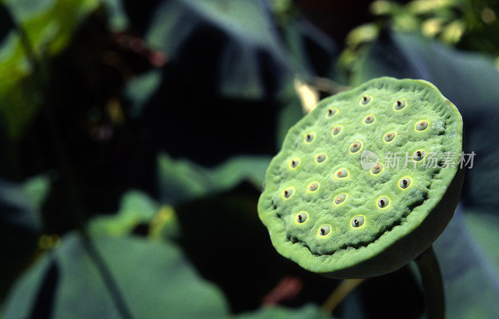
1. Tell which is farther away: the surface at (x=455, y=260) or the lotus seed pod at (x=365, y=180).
surface at (x=455, y=260)
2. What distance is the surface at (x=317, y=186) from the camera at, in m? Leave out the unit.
0.288
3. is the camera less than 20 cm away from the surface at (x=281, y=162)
no
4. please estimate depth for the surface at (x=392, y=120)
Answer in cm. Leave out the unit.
28.7
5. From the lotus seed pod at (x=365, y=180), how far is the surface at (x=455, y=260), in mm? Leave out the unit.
172
